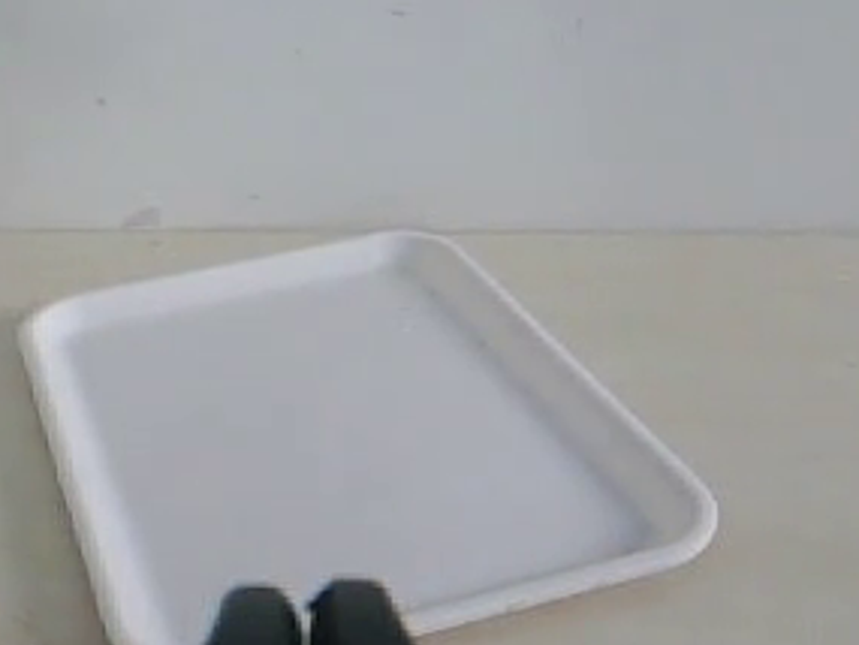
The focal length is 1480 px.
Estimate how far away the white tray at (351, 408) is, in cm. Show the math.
Real span ≈ 19.6 cm
Opposite edges: (68, 501), (606, 392)
Span in the image = √((606 − 68)² + (501 − 392)²) = 549 px
Depth = focal length × real span / span in the image = 1480 × 19.6 / 549 = 52.8 cm
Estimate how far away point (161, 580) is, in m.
0.474
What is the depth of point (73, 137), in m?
0.702
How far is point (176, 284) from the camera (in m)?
0.647
